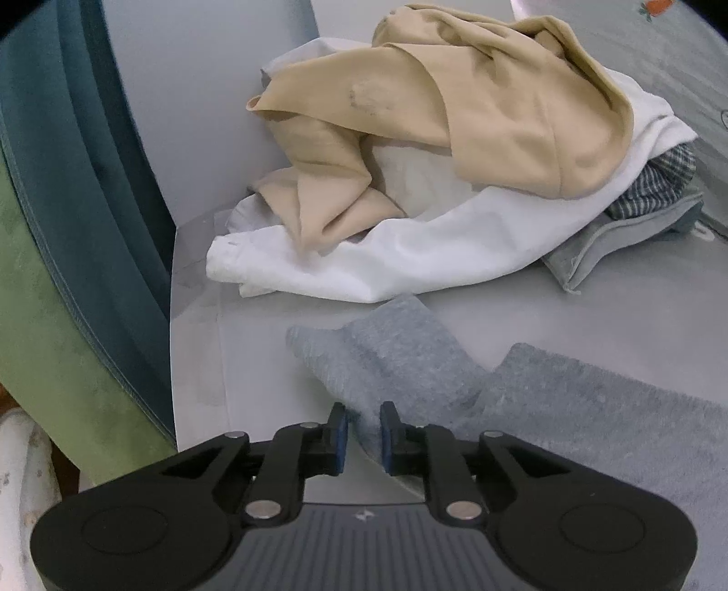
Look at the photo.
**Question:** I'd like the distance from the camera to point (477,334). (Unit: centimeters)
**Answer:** 21.3 cm.

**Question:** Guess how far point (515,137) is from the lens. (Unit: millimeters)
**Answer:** 180 mm.

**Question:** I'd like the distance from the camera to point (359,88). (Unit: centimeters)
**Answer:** 21.7 cm.

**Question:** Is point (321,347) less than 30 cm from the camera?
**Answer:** Yes.

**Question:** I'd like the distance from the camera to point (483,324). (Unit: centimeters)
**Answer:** 21.8 cm.

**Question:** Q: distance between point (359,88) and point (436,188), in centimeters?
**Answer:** 10.4 cm.

